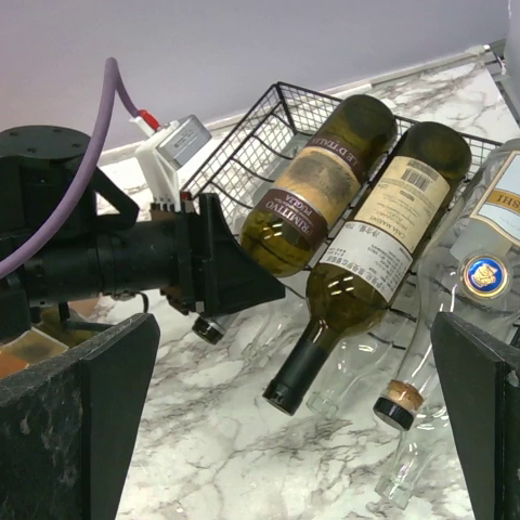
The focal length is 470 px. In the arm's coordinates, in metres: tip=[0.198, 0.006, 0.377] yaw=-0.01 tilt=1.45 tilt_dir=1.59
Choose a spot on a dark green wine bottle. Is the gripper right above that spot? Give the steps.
Dark green wine bottle: at (291, 219)
Spot straight below the gripper: (393, 478)
Error right in the image ~ -0.058 m
Error up in the image ~ 0.197 m
Image right, in the arm's axes = (cos(yaw), sin(yaw)) = (cos(-0.01), sin(-0.01)) = (1.000, -0.010)
Image up, in the arm's axes = (-sin(yaw), cos(yaw)) = (0.010, 1.000)
Move = error right * image right + error up * image up = -0.058 * (1.000, -0.010) + 0.197 * (0.010, 1.000) = (-0.056, 0.198) m
Goal = tip + move = (0.198, 0.006) + (-0.056, 0.198) = (0.142, 0.204) m
Distance to move = sqrt((-0.056)**2 + 0.198**2) = 0.206 m
Lined up (within 0.02 m)? 0.206 >= 0.02, so no
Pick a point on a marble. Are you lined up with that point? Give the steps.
Marble: at (231, 460)
Spot straight below the gripper: (393, 478)
Error right in the image ~ -0.171 m
Error up in the image ~ 0.029 m
Image right, in the arm's axes = (cos(yaw), sin(yaw)) = (cos(-0.01), sin(-0.01)) = (1.000, -0.010)
Image up, in the arm's axes = (-sin(yaw), cos(yaw)) = (0.010, 1.000)
Move = error right * image right + error up * image up = -0.171 * (1.000, -0.010) + 0.029 * (0.010, 1.000) = (-0.171, 0.031) m
Goal = tip + move = (0.198, 0.006) + (-0.171, 0.031) = (0.027, 0.037) m
Distance to move = sqrt((-0.171)**2 + 0.031**2) = 0.174 m
Lined up (within 0.02 m)? 0.174 >= 0.02, so no
